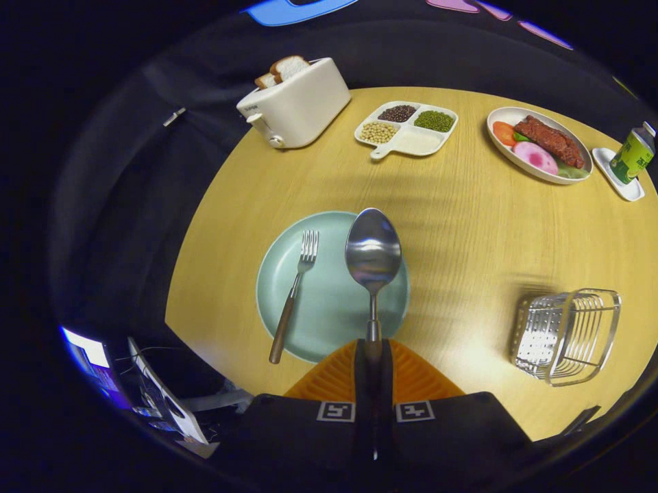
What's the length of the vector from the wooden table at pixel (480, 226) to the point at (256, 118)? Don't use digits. Forty-one centimetres.
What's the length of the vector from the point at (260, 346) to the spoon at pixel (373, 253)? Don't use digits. Twenty-six centimetres.
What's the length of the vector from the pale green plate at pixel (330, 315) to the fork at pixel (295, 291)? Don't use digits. Six centimetres.
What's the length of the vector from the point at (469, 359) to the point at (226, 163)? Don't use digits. Seventy-two centimetres.
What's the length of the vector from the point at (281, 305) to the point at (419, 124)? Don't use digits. Forty centimetres.
